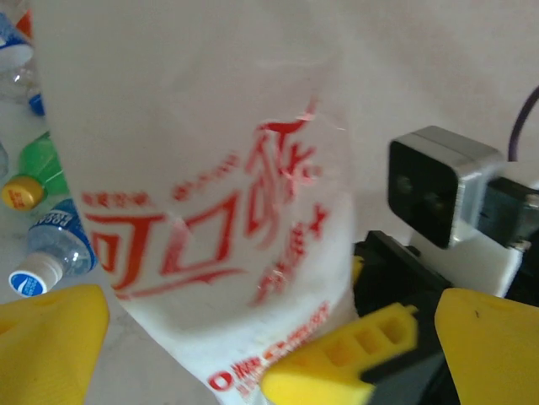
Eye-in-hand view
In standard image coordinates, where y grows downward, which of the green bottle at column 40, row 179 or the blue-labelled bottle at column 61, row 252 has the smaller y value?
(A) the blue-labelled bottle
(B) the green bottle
B
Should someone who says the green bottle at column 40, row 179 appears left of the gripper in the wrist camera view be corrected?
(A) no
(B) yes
A
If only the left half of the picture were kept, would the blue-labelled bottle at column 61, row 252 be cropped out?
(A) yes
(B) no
B
